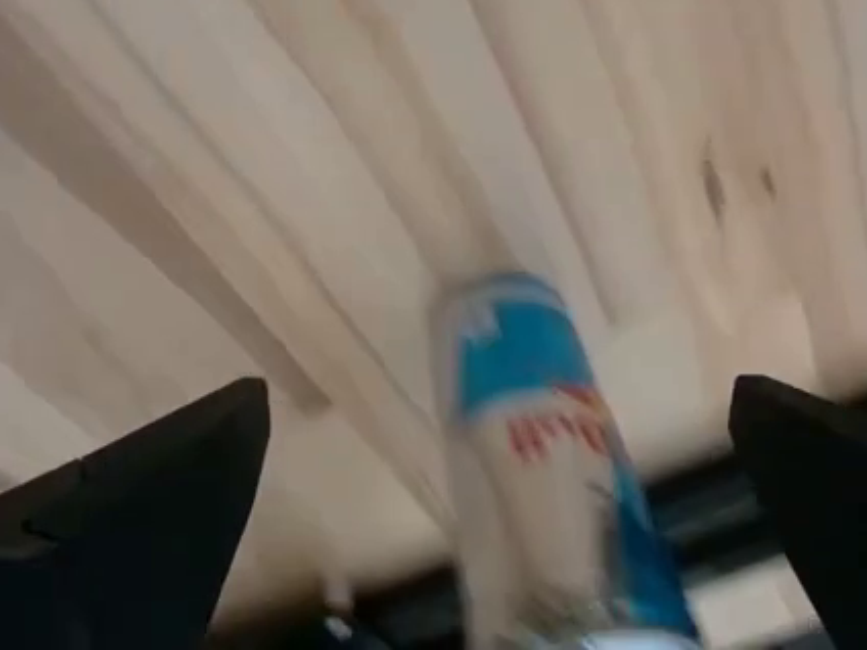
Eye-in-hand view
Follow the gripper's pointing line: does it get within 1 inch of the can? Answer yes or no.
No.
